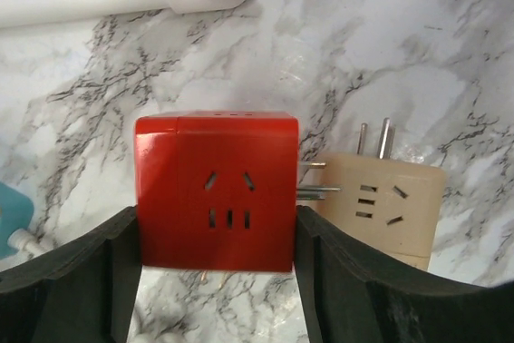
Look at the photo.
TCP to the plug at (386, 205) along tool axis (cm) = 1.3
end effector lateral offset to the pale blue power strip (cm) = left by 14.2
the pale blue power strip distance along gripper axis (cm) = 5.6
